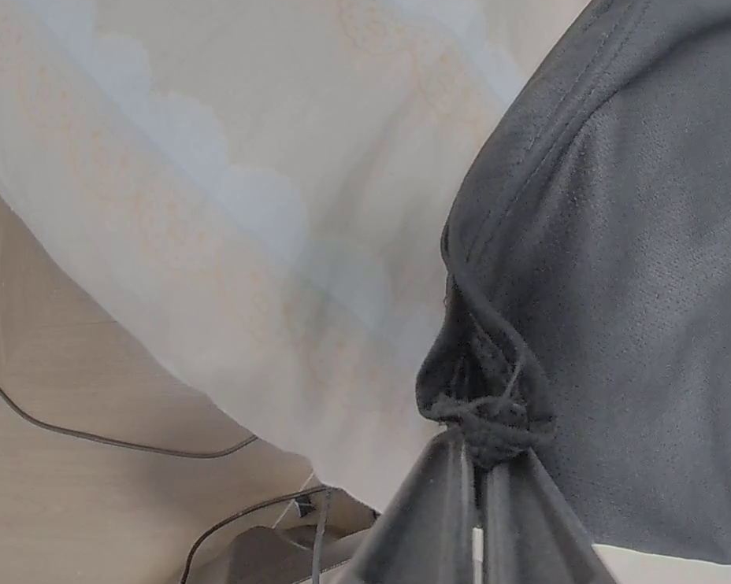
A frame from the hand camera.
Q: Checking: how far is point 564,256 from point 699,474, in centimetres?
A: around 10.0 cm
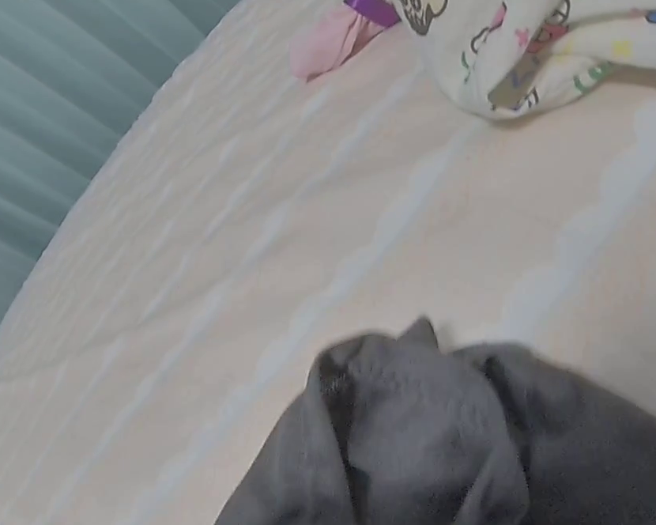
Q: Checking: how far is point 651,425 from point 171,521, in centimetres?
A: around 20.1 cm
